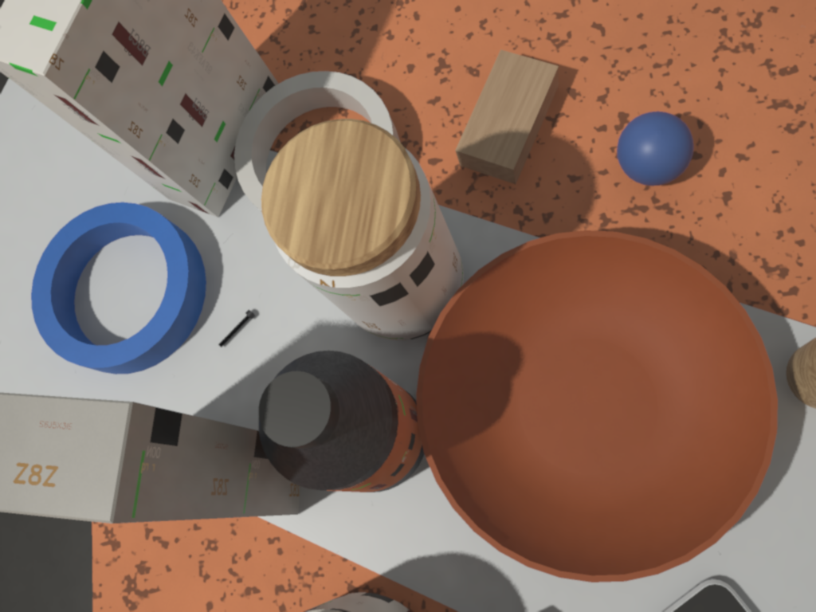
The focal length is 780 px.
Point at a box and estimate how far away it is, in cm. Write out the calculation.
Location: (131, 464)
Edges: (145, 521), (153, 406)
Apparent size = √((153 − 145)² + (521 − 406)²) = 115 px
Real size ≈ 4.0 cm
Depth = focal length × real size ÷ apparent size = 780 × 4.0 ÷ 115 = 27.1 cm
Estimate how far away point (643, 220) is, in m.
0.437
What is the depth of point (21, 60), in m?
0.329
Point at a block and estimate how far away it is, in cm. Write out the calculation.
Location: (508, 116)
Edges: (482, 173), (532, 59)
Apparent size = √((532 − 482)² + (173 − 59)²) = 124 px
Real size ≈ 7.1 cm
Depth = focal length × real size ÷ apparent size = 780 × 7.1 ÷ 124 = 44.7 cm
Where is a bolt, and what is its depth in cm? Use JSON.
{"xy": [237, 327], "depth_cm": 46.4}
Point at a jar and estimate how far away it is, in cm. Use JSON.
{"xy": [362, 227], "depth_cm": 31.4}
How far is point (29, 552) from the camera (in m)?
1.231
